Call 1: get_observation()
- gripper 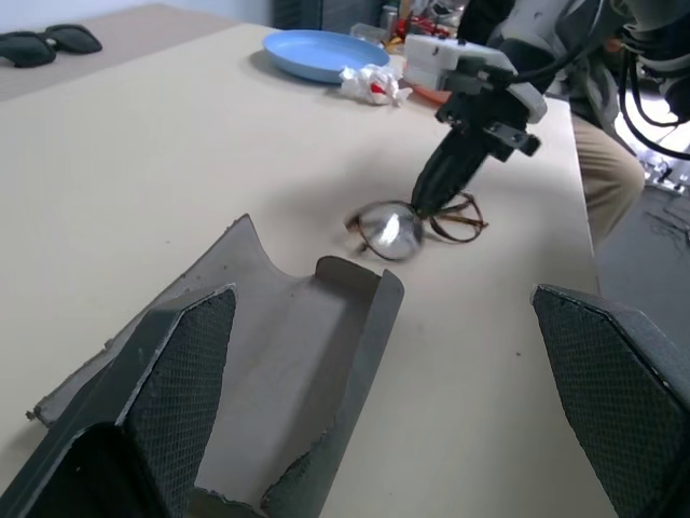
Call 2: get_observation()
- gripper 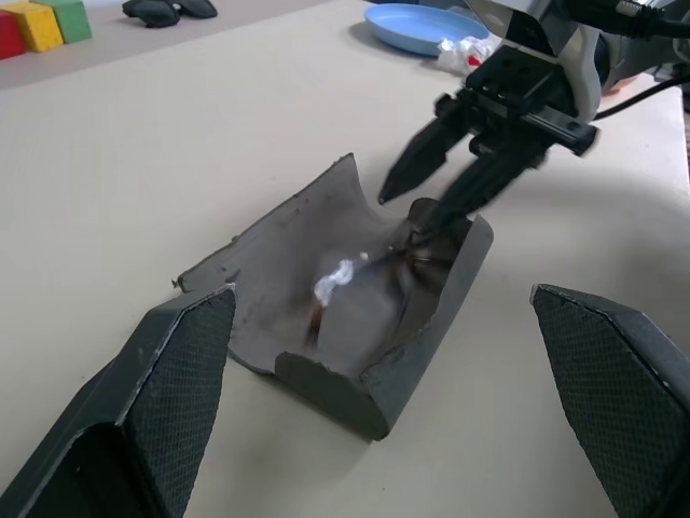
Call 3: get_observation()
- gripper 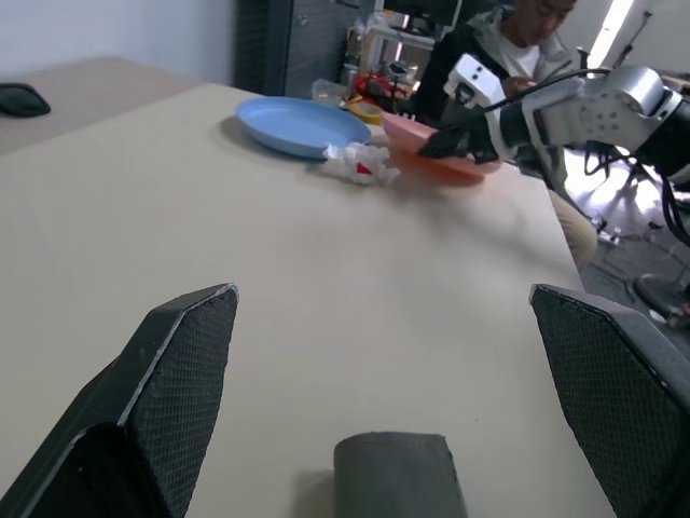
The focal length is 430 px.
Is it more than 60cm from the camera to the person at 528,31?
Yes
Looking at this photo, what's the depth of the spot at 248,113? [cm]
59.7
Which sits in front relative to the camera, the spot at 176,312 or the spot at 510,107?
spot at 176,312
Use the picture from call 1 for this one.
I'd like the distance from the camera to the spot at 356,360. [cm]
19.5
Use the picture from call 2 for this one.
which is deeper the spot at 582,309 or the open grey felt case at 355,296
open grey felt case at 355,296
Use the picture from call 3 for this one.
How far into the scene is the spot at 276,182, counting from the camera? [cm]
47.5
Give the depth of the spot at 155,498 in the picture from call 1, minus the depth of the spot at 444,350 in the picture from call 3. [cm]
-24.2
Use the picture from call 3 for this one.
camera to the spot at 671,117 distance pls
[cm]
37.5
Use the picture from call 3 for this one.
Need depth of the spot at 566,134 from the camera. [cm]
43.2
